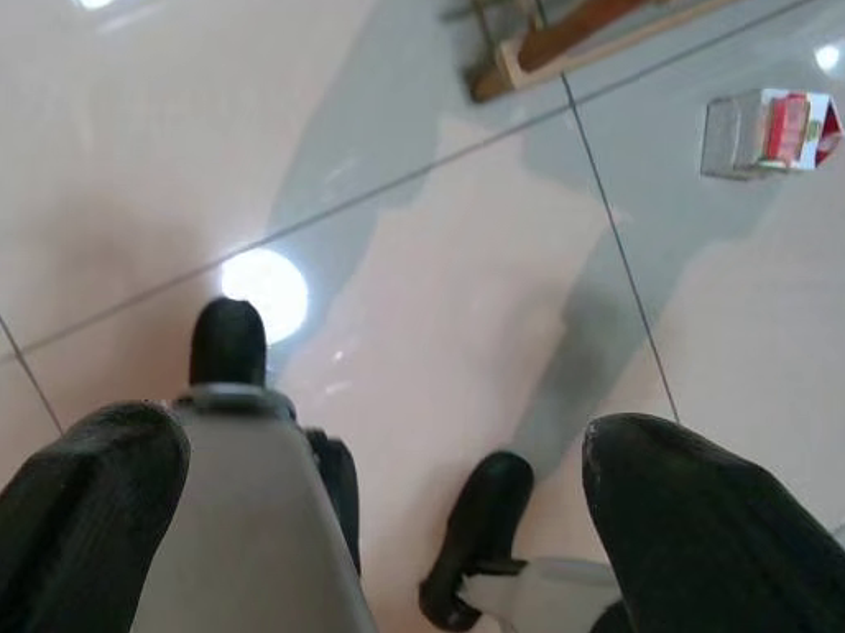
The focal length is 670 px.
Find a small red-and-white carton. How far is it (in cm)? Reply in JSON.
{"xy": [771, 130], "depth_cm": 64.0}
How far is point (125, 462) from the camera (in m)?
0.082
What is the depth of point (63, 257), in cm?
59.7
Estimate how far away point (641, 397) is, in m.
0.714
